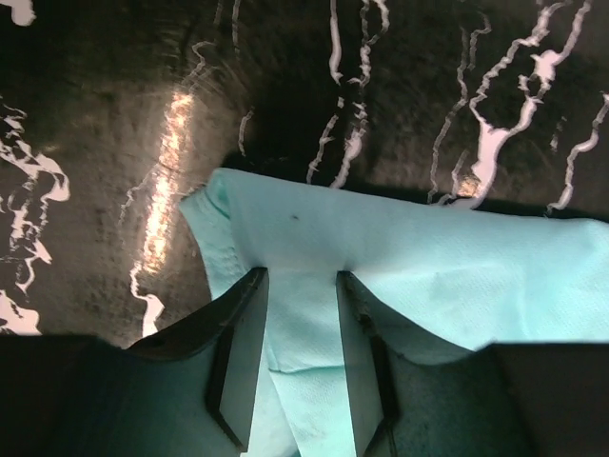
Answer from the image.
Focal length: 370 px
Depth to the spot at [59, 191], please.
A: 13.5 cm
B: 27.1 cm
C: 6.7 cm
A
Say which is nearer to the lens: the spot at [287, 25] or the spot at [194, 255].
A: the spot at [194, 255]
B: the spot at [287, 25]
B
What's the camera's distance to the spot at [80, 368]?
A: 3.4 cm
B: 28.4 cm
C: 6.9 cm
D: 14.0 cm
A
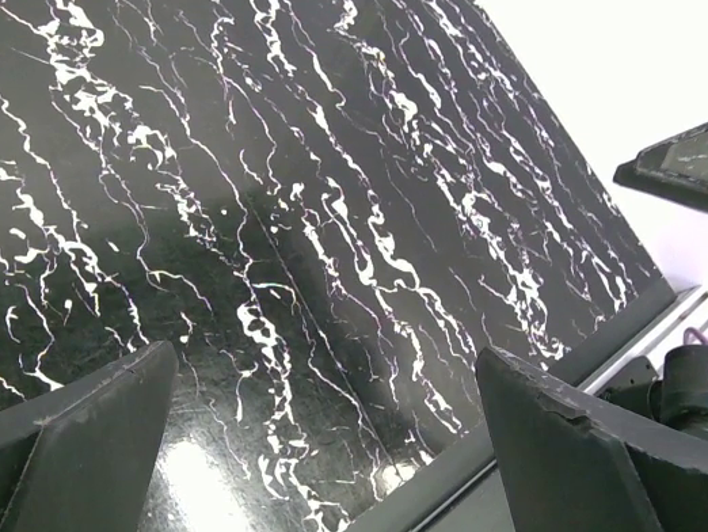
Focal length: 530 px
Depth to the spot at [692, 221], please.
A: 782.1 cm
B: 359.9 cm
C: 76.2 cm
D: 165.6 cm
C
Say which is nearer to the lens: the spot at [549, 508] or the spot at [320, 87].
A: the spot at [549, 508]
B: the spot at [320, 87]
A
What's the camera's distance to the spot at [661, 90]?
A: 239.9 cm
B: 132.6 cm
C: 73.3 cm
C
